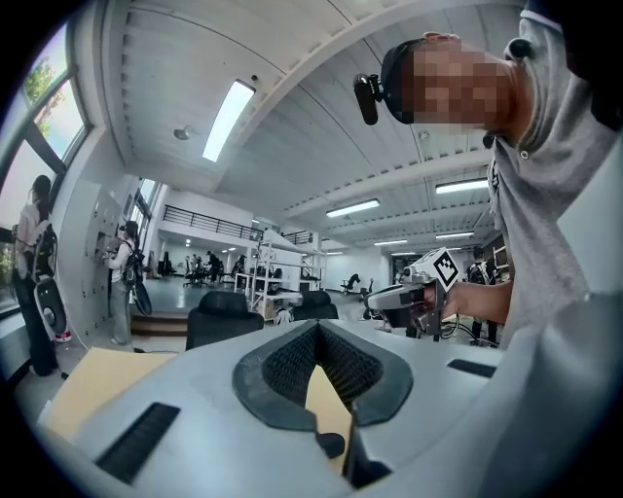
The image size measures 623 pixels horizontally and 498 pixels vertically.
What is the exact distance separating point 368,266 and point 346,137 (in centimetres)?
392.5

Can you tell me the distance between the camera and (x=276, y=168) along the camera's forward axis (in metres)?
2.258

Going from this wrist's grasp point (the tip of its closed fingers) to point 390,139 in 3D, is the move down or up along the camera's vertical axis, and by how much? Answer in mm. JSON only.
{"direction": "up", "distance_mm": 1454}

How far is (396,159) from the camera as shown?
5.974ft

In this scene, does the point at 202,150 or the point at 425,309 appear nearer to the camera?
the point at 425,309

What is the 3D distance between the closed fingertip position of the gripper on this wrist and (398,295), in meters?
0.179

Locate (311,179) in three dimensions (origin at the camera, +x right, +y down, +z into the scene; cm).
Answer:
(-6.1, -126.2, 253.1)

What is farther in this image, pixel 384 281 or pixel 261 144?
pixel 384 281

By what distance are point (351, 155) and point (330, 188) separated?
93.1cm

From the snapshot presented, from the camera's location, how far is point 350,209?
2.860 meters

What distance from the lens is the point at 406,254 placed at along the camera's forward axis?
467.5 centimetres

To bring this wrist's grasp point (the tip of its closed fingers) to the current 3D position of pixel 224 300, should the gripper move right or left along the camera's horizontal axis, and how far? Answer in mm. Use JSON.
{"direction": "left", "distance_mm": 606}

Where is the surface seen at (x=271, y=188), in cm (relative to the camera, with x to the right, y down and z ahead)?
(-91.6, -125.1, 284.8)

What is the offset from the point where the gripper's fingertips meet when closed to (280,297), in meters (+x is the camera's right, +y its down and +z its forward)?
(-0.774, 1.034, 3.015)

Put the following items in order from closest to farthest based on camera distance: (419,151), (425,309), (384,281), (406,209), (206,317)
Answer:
1. (425,309)
2. (206,317)
3. (419,151)
4. (406,209)
5. (384,281)

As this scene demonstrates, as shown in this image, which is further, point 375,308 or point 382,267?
point 382,267

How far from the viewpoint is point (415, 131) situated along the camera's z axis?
4.247 ft

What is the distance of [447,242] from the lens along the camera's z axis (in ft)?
13.634

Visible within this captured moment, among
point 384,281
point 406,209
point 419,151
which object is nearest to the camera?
point 419,151

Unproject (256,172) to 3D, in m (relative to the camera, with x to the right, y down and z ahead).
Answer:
(-1.050, -1.357, 2.350)

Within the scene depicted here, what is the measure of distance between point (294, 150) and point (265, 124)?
1.822ft

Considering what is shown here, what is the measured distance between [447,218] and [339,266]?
3.751 m

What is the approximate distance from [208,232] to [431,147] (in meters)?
7.058

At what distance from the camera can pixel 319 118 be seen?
134.0 cm

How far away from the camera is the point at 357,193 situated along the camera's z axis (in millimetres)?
2557

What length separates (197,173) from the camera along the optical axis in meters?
2.208

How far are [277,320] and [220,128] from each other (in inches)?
126.21
